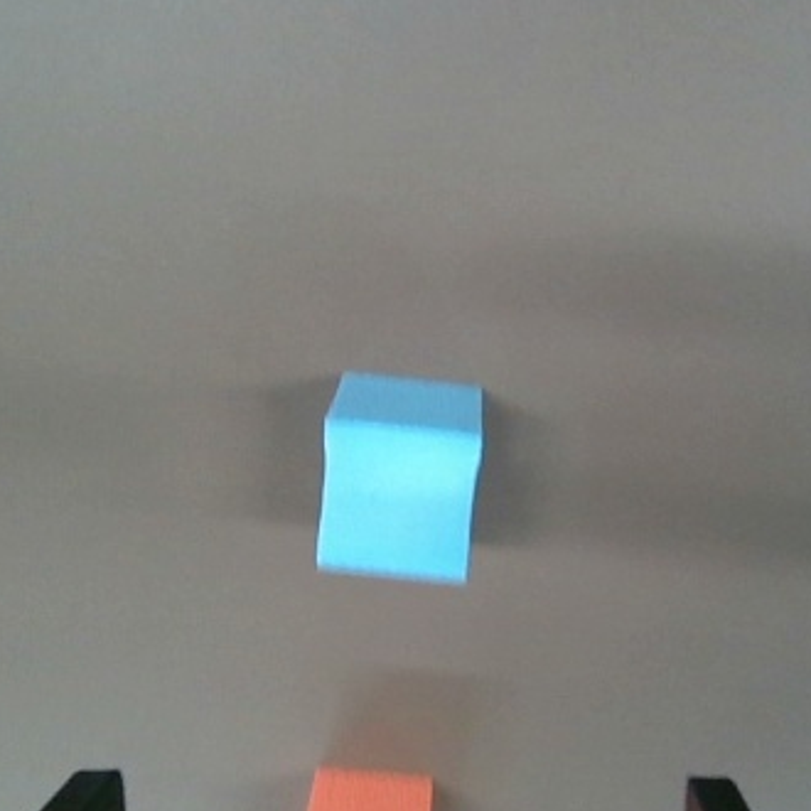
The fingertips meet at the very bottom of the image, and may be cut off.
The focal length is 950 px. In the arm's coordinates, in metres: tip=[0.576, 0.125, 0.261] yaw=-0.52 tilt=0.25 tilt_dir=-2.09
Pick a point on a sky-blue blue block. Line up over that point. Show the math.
Sky-blue blue block: at (404, 436)
Spot straight below the gripper: (443, 371)
Gap right in the picture ~ -0.014 m
Gap up in the picture ~ -0.008 m
Picture right, in the arm's axes = (cos(yaw), sin(yaw)) = (cos(-0.52), sin(-0.52)) = (0.868, -0.497)
Picture up, in the arm's axes = (-sin(yaw), cos(yaw)) = (0.497, 0.868)
Move = gap right * picture right + gap up * picture up = -0.014 * (0.868, -0.497) + (-0.008) * (0.497, 0.868) = (-0.016, 0.000) m
New position = tip + move = (0.576, 0.125) + (-0.016, 0.000) = (0.560, 0.125) m
Distance to move = sqrt((-0.016)**2 + 0.000**2) = 0.016 m
Lined up before moving (within 0.02 m)? 0.016 < 0.02, so yes
